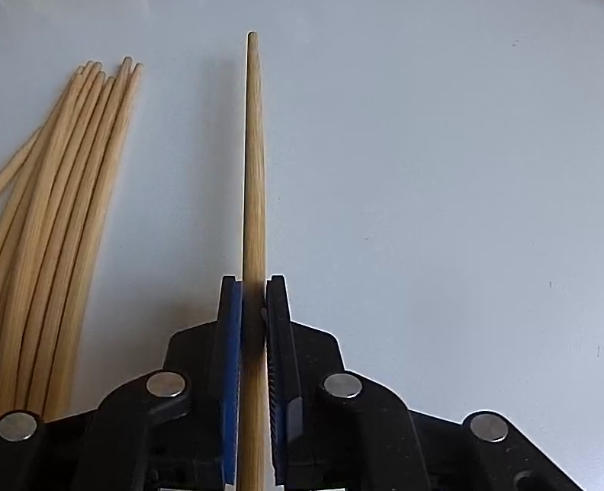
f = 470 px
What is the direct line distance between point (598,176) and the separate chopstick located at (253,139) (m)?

Approx. 0.141 meters

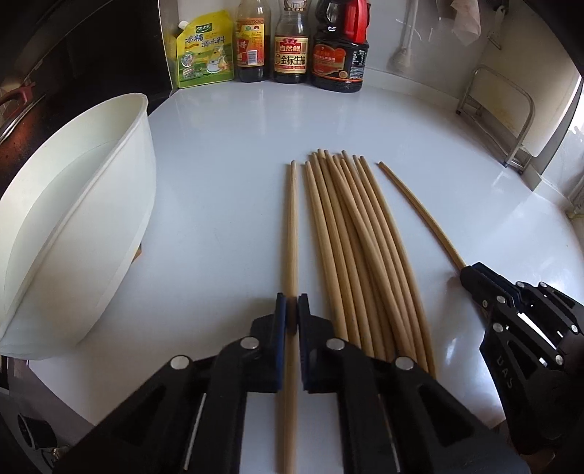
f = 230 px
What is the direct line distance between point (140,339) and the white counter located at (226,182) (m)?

Approx. 0.142 meters

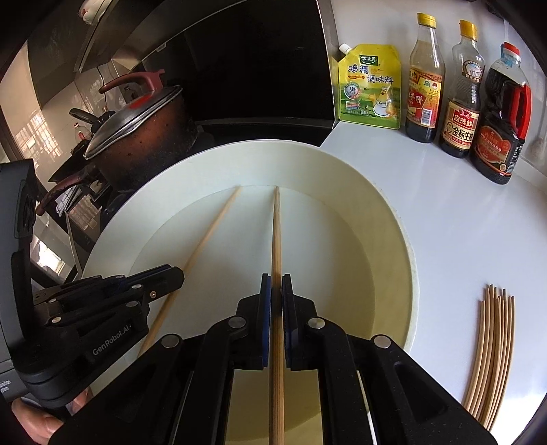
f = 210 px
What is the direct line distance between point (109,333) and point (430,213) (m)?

Approx. 0.305 meters

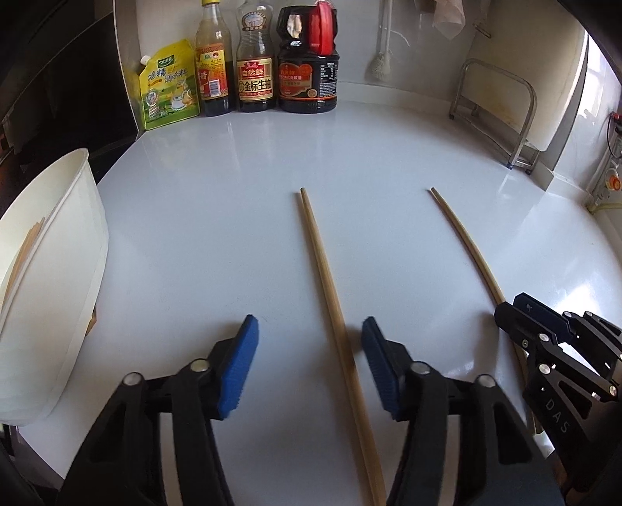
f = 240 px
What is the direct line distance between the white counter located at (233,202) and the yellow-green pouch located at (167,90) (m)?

Approx. 0.367 meters

